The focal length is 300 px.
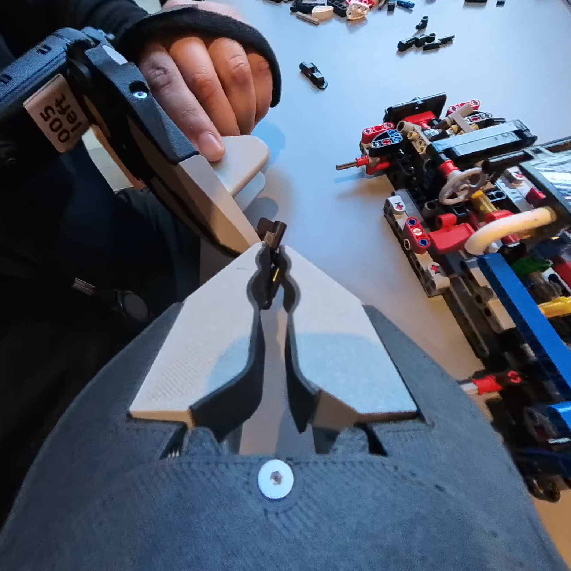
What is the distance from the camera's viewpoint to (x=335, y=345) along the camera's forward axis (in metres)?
0.082

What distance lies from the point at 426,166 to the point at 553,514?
0.179 m

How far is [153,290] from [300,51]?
1.012 ft

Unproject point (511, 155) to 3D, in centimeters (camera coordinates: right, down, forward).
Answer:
(10.4, -6.0, 13.9)

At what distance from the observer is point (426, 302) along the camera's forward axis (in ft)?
0.599

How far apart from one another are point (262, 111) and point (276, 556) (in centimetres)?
22.3

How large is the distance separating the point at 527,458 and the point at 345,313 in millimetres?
99

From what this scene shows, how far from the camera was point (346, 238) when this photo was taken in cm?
20.9

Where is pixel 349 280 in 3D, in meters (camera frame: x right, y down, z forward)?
(0.041, -0.003, 0.195)

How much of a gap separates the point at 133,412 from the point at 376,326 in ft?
0.218

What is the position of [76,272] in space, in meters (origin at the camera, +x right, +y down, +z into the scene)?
(-0.160, -0.011, 0.218)

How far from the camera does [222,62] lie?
0.166m

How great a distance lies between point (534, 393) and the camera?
5.68 inches

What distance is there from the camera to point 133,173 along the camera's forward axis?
198 millimetres

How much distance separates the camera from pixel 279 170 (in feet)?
0.811

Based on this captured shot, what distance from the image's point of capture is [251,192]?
19.0cm

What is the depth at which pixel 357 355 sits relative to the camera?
0.079m
